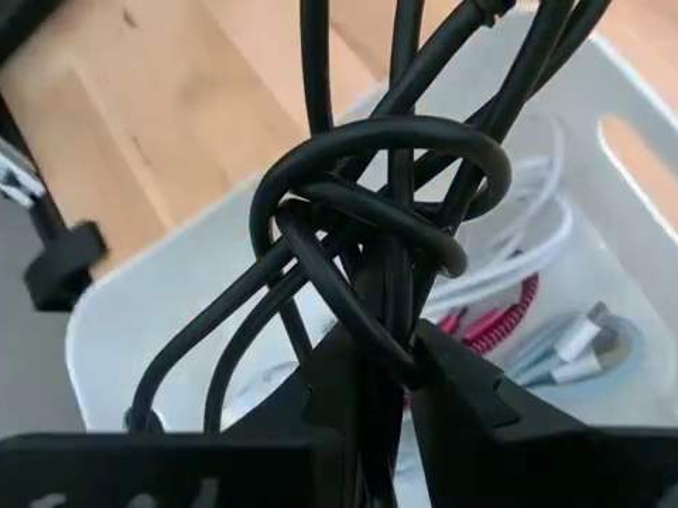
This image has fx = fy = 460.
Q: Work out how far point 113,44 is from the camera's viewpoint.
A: 29.5 cm
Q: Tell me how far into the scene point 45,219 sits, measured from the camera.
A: 29.4 cm
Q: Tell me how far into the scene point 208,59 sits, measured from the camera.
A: 26.7 cm
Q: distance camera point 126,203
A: 27.1 cm
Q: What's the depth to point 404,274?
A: 8.4 cm
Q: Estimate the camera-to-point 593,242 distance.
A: 18.7 cm
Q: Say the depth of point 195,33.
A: 27.4 cm
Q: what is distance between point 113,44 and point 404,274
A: 29.8 cm
